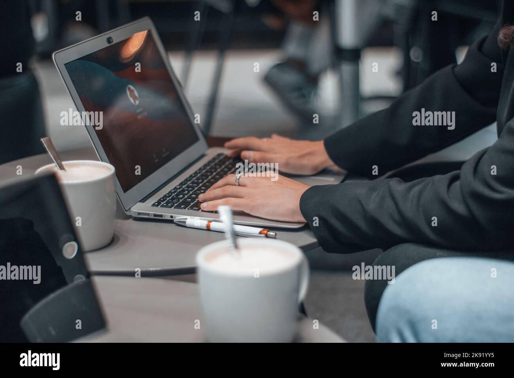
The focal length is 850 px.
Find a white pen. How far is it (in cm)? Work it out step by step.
Pixel: (221, 227)
Edges: (173, 221), (276, 234)
Apparent span = √((276 - 173)² + (234 - 221)²) = 104 px
Physical span ≈ 12.5 cm
Depth = focal length × physical span / apparent span = 850 × 12.5 / 104 = 102.2 cm
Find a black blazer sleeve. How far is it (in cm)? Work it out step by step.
Pixel: (431, 95)
Edges: (339, 166), (501, 67)
Apparent span = √((501 - 339)² + (166 - 67)²) = 190 px
Physical span ≈ 27.3 cm
Depth = focal length × physical span / apparent span = 850 × 27.3 / 190 = 122.1 cm
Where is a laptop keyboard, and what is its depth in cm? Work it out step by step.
Pixel: (198, 184)
Edges: (154, 206), (239, 158)
Apparent span = √((239 - 154)² + (206 - 158)²) = 98 px
Physical span ≈ 13.4 cm
Depth = focal length × physical span / apparent span = 850 × 13.4 / 98 = 116.2 cm
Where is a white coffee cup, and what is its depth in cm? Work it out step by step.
Pixel: (252, 290)
Edges: (202, 307), (308, 272)
Apparent span = √((308 - 202)² + (307 - 272)²) = 112 px
Physical span ≈ 10.6 cm
Depth = focal length × physical span / apparent span = 850 × 10.6 / 112 = 80.4 cm
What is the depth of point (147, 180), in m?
1.13
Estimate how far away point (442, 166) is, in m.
1.24
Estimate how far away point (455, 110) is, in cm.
122.2
